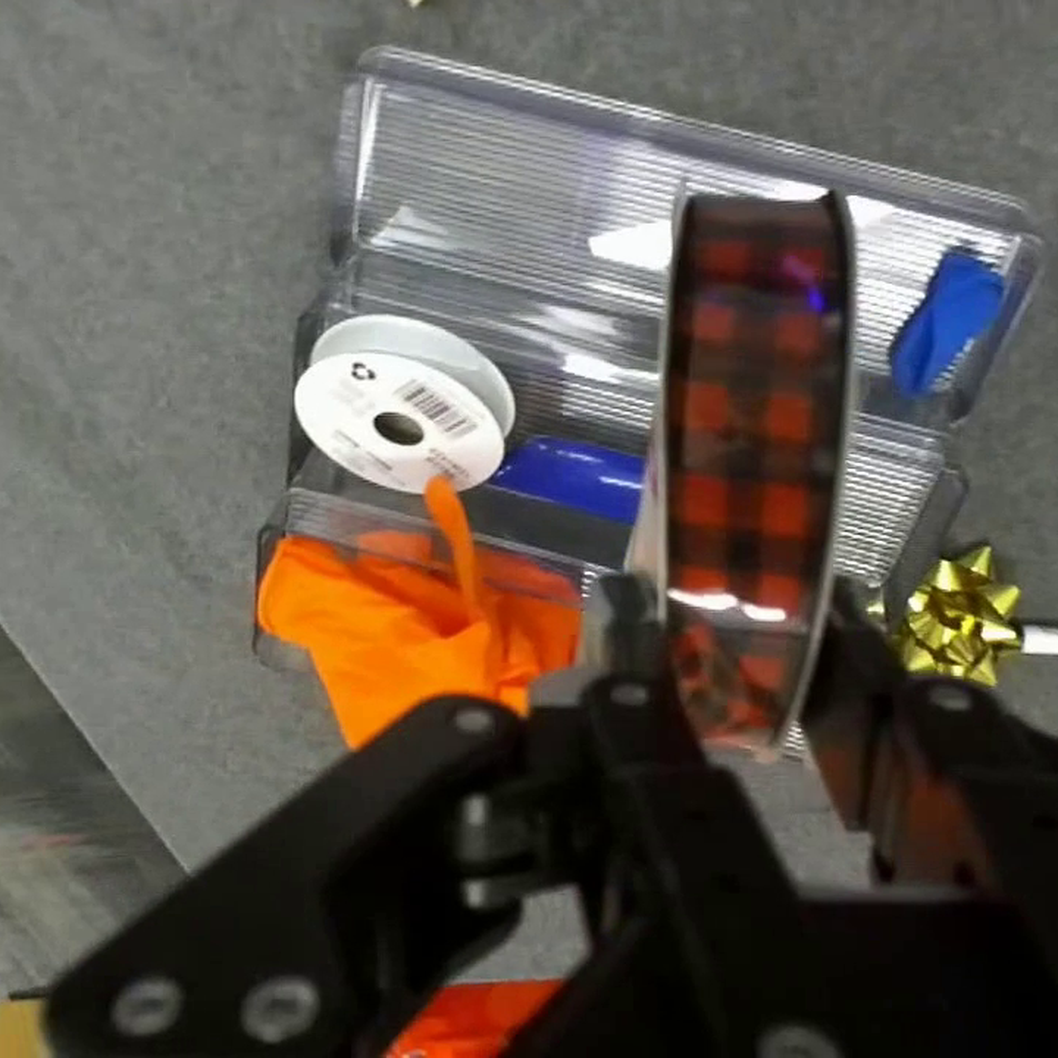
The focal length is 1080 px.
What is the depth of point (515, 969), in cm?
75.8
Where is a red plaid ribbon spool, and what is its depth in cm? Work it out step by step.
Location: (757, 354)
Edge pixels: (731, 733), (770, 200)
Span in pixels = √((770 − 731)² + (733 − 200)²) = 534 px
Actual span ≈ 8.0 cm
Depth = focal length × actual span ÷ span in pixels = 1080 × 8.0 ÷ 534 = 16.2 cm
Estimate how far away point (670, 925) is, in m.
0.084
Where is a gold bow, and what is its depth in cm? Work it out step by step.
Location: (954, 637)
Edge pixels: (908, 600), (1012, 619)
Span in pixels = √((1012 − 908)² + (619 − 600)²) = 106 px
Actual span ≈ 4.5 cm
Depth = focal length × actual span ÷ span in pixels = 1080 × 4.5 ÷ 106 = 45.8 cm
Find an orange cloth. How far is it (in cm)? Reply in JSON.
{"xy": [412, 634], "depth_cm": 38.0}
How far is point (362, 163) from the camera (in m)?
0.425
